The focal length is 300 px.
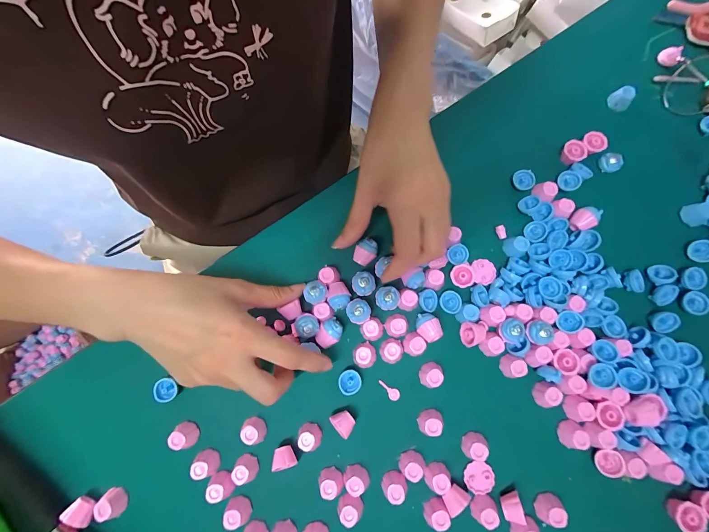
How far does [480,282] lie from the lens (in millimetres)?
277

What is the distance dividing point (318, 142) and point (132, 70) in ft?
0.56

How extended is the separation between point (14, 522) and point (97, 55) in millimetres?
348

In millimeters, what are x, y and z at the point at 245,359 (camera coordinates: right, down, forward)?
(-76, 65, 212)

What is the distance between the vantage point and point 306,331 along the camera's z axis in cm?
25.1

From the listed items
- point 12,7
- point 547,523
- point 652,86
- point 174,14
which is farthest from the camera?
point 652,86

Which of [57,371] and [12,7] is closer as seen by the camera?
[12,7]

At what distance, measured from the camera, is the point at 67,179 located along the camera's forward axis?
107.4 cm

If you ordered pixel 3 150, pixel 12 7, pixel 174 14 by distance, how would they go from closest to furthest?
pixel 12 7 < pixel 174 14 < pixel 3 150

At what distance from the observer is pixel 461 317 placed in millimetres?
263

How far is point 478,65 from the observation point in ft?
2.18

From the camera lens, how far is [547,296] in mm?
261

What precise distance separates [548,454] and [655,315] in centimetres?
15.0

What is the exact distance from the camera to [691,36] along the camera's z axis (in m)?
0.32

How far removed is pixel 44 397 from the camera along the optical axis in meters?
0.27

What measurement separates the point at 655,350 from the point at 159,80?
1.307ft

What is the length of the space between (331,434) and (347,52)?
351 mm

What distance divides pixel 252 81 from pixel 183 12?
0.05m

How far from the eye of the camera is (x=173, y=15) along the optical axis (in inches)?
6.02

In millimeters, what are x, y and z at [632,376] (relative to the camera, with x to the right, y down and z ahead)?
(223, 88, 244)

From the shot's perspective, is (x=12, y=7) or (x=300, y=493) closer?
(x=12, y=7)

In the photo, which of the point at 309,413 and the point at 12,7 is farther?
the point at 309,413

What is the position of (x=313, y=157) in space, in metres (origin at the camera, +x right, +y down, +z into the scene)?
(-0.044, -0.116, 0.326)
